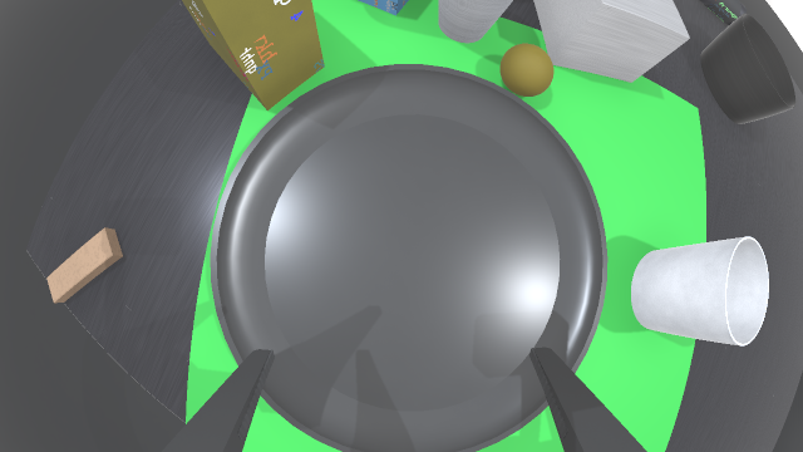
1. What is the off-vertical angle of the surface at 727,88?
7°.
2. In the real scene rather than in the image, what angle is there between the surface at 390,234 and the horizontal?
0°.
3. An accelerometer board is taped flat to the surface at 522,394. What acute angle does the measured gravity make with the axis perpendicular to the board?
24°.
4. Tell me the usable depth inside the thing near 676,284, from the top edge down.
0.10m.
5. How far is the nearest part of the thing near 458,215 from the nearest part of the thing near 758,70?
0.29m.
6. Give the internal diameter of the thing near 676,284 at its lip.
0.07m.
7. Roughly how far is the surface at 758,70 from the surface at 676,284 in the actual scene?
0.29m.
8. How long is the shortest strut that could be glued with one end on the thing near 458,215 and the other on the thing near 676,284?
0.05m.
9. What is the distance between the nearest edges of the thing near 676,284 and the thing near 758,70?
0.23m.
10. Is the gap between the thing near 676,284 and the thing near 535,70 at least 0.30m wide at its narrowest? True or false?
False.
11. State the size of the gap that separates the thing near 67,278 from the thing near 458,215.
0.10m.
